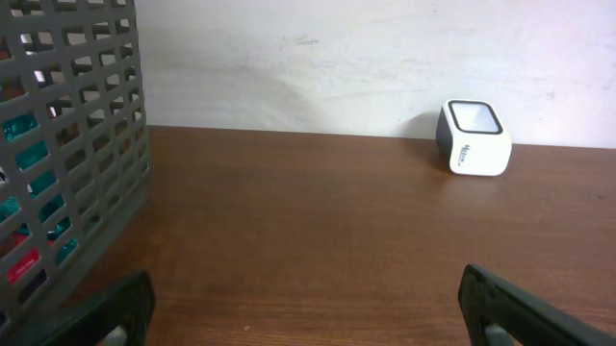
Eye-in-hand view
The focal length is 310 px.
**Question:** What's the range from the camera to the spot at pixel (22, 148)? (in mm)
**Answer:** 206 mm

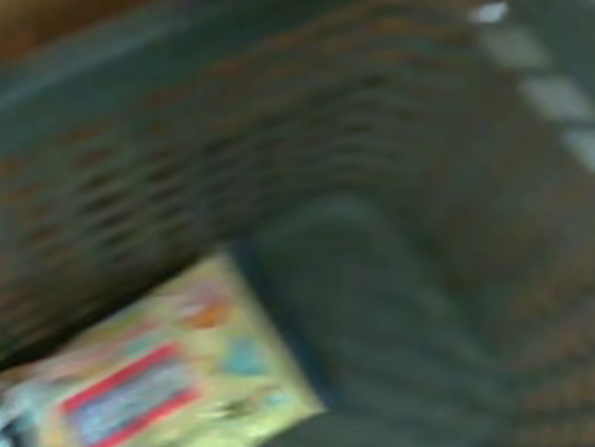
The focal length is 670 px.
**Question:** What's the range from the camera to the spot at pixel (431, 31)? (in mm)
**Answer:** 367 mm

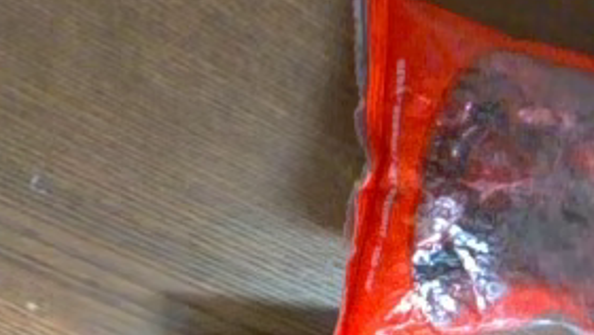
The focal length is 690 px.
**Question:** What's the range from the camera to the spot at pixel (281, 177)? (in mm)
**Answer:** 223 mm

